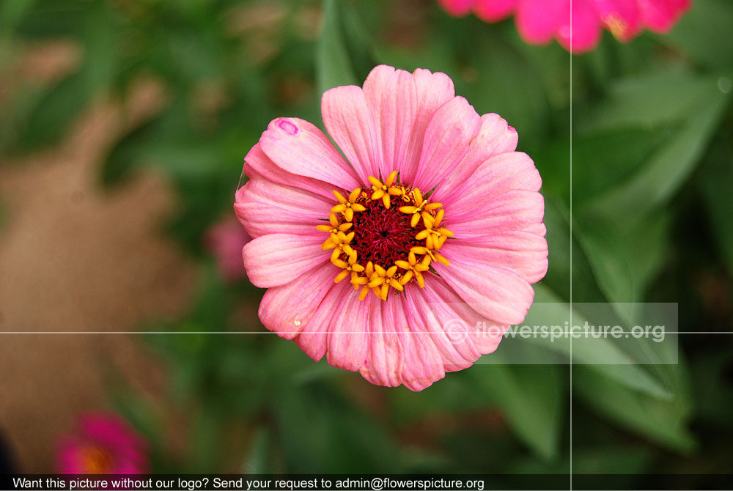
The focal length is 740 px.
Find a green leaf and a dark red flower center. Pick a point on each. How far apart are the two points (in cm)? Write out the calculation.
Green leaf: at (590, 346), depth: about 15.0 cm
Dark red flower center: at (383, 233), depth: about 14.4 cm
Offset across the image: about 4.8 cm
Depth offset = 15.0 - 14.4 = 0.6 cm
Distance = sqrt(offset across the image^2 + depth offset^2) = sqrt(4.8^2 + 0.6^2) = 4.8 cm
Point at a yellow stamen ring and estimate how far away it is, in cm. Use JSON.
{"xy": [399, 267], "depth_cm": 14.0}
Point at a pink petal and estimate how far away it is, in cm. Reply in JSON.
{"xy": [426, 111], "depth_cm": 13.2}
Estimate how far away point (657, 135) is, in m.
0.185
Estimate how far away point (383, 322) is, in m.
0.134
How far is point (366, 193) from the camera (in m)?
0.143
